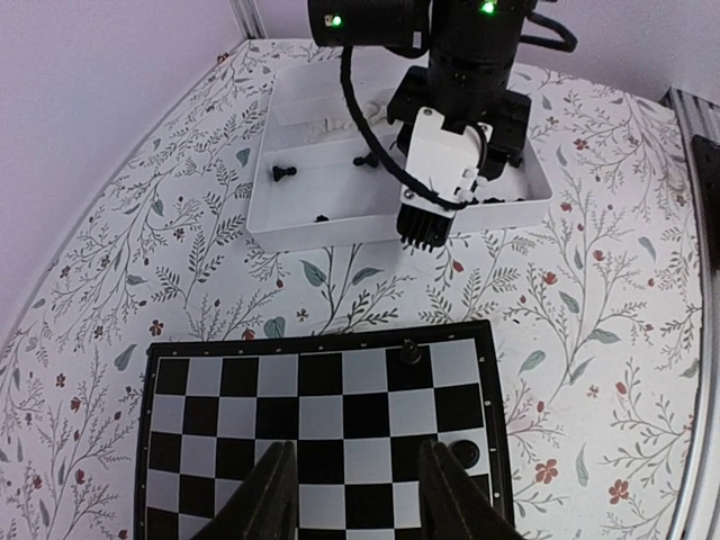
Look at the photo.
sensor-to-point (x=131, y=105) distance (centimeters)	48
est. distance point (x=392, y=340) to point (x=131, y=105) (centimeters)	51
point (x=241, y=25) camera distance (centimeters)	61
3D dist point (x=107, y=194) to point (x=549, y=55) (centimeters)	66
